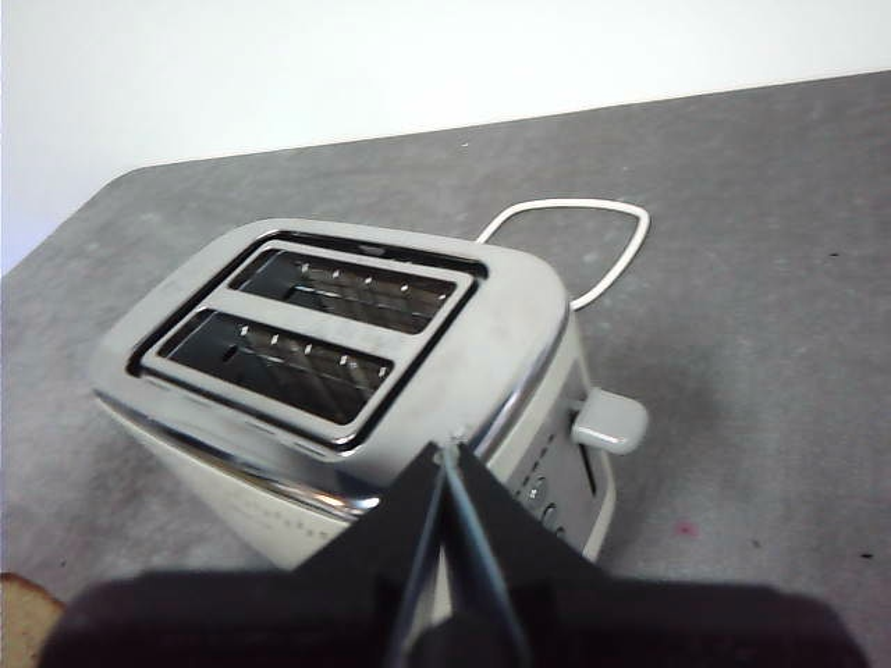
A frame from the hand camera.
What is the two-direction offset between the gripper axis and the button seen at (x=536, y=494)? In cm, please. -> 3.5 centimetres to the right; 9.0 centimetres down
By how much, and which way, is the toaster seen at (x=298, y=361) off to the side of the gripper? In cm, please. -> 8.2 centimetres to the left
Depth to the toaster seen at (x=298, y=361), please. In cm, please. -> ~33.0 centimetres
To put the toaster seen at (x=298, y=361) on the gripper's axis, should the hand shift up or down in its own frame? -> down
